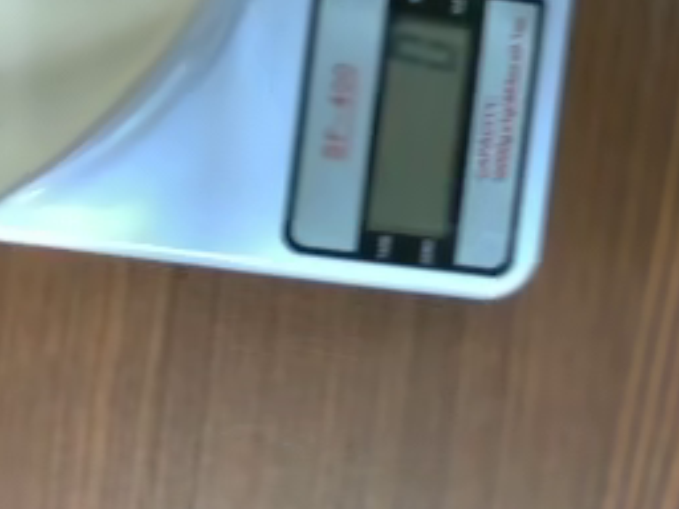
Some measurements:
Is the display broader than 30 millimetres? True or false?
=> False.
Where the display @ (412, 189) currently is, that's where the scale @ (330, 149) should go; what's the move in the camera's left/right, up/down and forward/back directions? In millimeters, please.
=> 19 millimetres to the right / 9 millimetres down / 3 millimetres forward.
